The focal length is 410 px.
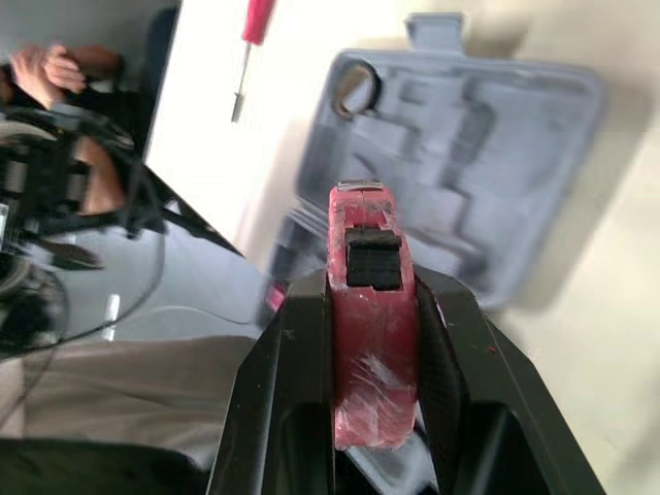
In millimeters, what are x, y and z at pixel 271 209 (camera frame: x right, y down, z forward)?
(-60, -36, 395)

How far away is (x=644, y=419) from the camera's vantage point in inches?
6.32

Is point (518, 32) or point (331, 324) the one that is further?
point (518, 32)

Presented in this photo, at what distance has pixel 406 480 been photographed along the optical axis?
0.233 meters

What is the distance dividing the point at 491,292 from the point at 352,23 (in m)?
0.246

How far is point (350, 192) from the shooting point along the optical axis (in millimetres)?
109

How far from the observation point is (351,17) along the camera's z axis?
12.91 inches

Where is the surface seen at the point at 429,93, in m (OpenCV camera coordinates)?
(0.060, -0.095, 0.250)

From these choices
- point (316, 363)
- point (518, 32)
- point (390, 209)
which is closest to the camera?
point (316, 363)

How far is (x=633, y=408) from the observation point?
163mm

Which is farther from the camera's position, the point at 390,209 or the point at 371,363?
the point at 390,209

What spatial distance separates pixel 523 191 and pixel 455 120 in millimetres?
61

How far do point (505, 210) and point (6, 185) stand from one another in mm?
296

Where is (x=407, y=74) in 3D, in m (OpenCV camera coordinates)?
(0.049, -0.113, 0.264)

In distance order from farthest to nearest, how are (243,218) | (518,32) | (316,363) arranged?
(243,218), (518,32), (316,363)

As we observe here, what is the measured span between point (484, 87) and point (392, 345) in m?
0.193

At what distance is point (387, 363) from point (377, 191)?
0.162ft

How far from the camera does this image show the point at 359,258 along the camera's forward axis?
3.28 inches

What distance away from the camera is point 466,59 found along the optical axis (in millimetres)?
220

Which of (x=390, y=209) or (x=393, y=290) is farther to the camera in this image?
(x=390, y=209)

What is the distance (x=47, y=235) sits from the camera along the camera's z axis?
27.4 cm

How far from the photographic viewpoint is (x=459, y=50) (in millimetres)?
220
